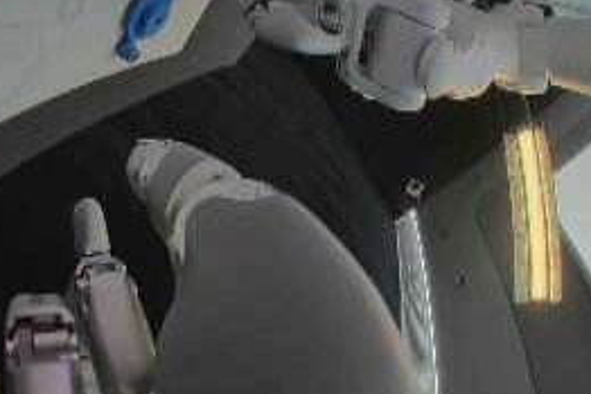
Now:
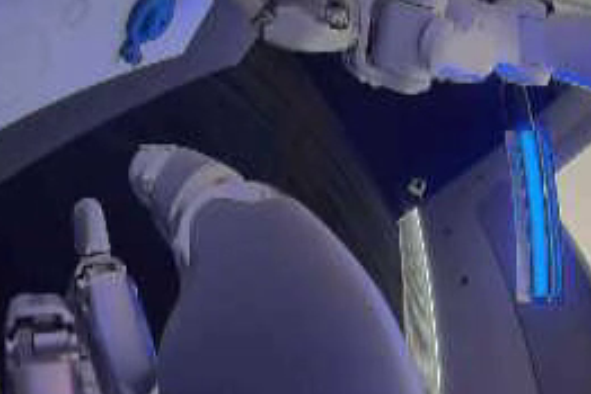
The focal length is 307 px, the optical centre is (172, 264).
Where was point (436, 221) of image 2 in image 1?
[434, 223]
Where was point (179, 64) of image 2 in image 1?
[176, 62]
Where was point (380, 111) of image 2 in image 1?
[377, 111]
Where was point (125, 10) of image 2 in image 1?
[121, 6]
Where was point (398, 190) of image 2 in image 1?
[396, 191]
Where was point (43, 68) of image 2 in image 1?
[38, 65]
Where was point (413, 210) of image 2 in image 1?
[411, 212]
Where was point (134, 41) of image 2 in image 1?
[130, 38]
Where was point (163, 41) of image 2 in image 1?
[160, 39]
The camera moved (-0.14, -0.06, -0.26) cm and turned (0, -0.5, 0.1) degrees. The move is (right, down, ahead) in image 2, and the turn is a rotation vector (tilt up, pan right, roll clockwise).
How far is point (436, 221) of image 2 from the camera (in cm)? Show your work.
Same point in image 1: (434, 223)
Lens distortion: too large to triangulate
Depth by eye ≈ 222.0 cm
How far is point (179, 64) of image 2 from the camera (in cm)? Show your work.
Same point in image 1: (176, 62)
Lens distortion: too large to triangulate
Depth by eye ≈ 48.1 cm
